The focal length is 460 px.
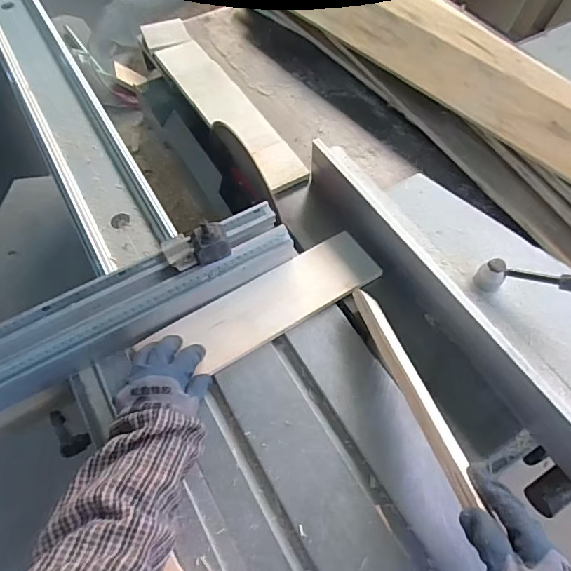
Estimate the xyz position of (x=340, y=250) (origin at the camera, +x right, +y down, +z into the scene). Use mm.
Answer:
(80, -51, 660)

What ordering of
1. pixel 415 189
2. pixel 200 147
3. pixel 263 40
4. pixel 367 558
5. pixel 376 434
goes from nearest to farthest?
pixel 367 558 < pixel 376 434 < pixel 415 189 < pixel 200 147 < pixel 263 40

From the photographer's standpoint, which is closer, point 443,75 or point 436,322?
point 436,322

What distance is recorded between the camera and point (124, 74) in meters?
1.120

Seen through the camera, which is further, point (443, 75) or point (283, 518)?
point (443, 75)

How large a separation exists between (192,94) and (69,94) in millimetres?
392

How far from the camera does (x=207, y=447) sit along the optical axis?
0.534 metres

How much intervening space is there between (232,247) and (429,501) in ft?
1.263

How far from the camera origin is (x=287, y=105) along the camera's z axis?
2.830 ft

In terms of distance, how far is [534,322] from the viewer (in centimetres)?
55.5

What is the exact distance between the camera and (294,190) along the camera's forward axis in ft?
2.469

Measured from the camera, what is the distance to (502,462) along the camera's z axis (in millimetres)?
525

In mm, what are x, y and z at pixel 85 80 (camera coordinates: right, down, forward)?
(-476, -488, 1082)

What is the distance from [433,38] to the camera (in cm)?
77.4

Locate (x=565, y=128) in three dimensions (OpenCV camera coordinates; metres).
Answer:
(0.405, -0.228, 0.658)

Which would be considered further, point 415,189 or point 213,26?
point 213,26

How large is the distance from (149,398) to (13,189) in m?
1.334

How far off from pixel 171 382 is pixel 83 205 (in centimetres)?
52.9

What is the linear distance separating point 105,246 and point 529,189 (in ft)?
2.299

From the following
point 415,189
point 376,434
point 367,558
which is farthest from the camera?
point 415,189

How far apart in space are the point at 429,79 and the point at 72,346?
2.226 ft

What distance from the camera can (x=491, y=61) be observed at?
74.5 cm

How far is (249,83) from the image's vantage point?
905 mm
